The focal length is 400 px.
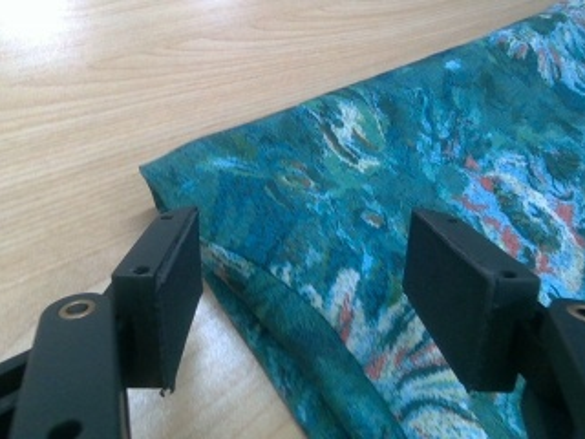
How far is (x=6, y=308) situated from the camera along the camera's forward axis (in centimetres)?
11.6

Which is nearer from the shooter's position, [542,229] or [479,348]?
[479,348]

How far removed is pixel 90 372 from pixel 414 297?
94mm

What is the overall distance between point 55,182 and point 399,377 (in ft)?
0.452

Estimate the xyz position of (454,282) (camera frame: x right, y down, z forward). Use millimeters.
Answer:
(33, 13, 83)

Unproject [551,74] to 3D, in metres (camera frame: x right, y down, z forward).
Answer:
(0.145, -0.082, 0.231)

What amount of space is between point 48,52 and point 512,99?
235 mm

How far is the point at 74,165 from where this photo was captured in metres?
0.149

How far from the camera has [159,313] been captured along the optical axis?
0.230 ft

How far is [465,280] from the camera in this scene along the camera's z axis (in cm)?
7.9

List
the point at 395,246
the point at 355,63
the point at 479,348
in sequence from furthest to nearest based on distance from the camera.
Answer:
the point at 355,63 → the point at 395,246 → the point at 479,348

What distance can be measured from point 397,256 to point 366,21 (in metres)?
0.183

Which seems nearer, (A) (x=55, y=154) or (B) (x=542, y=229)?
(A) (x=55, y=154)

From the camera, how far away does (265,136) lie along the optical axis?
150 mm

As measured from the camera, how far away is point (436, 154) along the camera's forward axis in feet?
0.608

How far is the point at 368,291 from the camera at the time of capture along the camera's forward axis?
120 millimetres

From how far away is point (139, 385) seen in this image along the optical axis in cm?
7.3
